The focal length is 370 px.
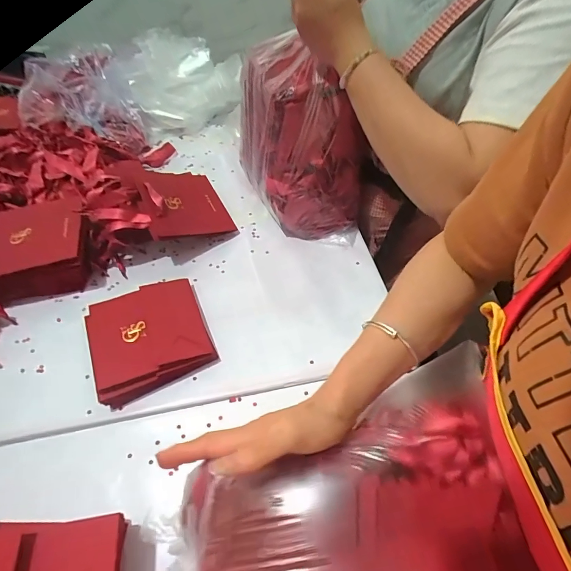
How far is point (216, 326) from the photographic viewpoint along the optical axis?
1.690ft

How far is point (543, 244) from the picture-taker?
0.19 metres

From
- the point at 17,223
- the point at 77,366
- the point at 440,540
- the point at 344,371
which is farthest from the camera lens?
the point at 17,223

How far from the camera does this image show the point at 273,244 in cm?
61.7

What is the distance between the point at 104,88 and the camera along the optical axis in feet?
2.67

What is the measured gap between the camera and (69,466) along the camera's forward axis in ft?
1.38

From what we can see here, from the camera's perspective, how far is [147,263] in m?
0.60

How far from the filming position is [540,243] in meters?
0.19

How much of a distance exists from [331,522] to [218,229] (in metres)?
0.46

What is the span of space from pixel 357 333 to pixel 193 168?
1.623 ft

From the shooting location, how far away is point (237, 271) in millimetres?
581

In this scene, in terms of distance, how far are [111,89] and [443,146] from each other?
0.76 m

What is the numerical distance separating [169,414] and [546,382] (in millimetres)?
401

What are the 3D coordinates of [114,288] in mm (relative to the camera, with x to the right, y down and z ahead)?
(-264, 4, 574)

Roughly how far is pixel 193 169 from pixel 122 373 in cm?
46.3

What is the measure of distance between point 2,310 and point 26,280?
56mm

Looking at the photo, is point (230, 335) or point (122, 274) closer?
point (230, 335)

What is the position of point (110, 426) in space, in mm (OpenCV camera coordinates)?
(-207, 166, 440)

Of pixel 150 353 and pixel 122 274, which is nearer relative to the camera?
pixel 150 353

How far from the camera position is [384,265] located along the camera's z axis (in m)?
0.65

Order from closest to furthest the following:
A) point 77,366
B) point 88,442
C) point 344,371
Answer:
point 344,371 → point 88,442 → point 77,366

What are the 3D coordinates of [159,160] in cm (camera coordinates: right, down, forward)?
(-26.4, -26.1, 77.7)

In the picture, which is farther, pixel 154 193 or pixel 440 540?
pixel 154 193
